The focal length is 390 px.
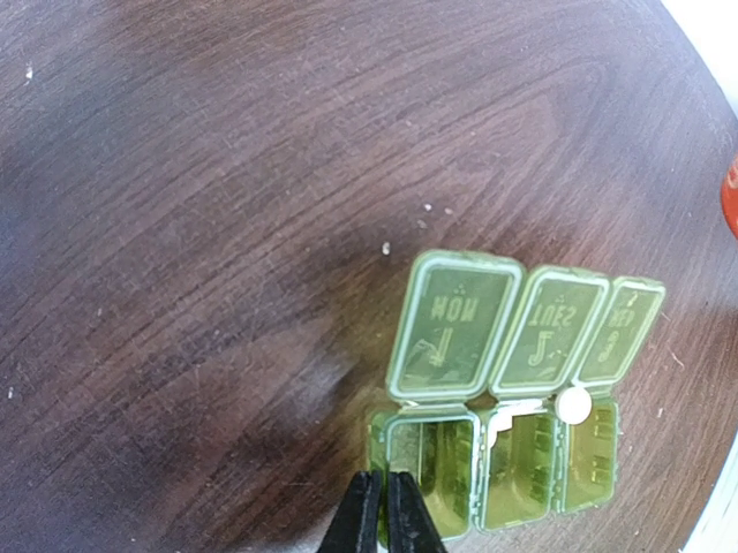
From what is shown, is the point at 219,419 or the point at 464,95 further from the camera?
the point at 464,95

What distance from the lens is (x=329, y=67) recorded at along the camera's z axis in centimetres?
12.5

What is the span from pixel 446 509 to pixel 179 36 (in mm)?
183

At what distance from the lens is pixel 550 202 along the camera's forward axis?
149mm

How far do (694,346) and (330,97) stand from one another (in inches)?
9.23

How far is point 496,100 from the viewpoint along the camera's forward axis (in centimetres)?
14.8

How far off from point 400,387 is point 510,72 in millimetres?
149

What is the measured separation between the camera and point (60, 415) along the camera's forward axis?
8.4 centimetres

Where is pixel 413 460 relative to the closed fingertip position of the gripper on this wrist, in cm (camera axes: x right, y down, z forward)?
(0.9, -0.3, 1.1)

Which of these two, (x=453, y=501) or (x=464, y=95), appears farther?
(x=464, y=95)

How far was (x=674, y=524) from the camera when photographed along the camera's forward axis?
159mm

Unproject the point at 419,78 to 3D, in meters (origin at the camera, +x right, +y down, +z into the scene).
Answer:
(0.016, -0.082, 0.137)

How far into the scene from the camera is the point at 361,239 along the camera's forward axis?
0.395 feet

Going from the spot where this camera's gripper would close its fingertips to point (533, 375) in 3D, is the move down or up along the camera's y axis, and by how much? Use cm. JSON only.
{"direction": "up", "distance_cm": 2.8}

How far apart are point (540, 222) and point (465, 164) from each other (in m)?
0.039

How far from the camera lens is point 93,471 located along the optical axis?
0.084 meters

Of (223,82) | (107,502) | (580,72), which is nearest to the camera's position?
(107,502)

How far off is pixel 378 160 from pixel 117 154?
8.7cm

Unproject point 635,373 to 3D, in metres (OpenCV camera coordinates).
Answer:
(0.123, 0.041, 0.155)

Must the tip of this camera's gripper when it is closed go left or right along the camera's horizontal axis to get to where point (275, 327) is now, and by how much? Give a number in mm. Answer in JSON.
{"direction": "left", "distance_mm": 31}

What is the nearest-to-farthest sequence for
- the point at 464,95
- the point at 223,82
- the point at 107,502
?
the point at 107,502 → the point at 223,82 → the point at 464,95

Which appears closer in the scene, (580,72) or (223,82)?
(223,82)

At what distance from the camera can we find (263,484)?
101mm

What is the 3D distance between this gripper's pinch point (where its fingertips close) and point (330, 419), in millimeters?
27

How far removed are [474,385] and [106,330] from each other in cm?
10.5

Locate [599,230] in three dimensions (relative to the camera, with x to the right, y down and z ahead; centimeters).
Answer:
(10.0, -2.6, 15.7)

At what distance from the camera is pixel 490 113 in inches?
5.72
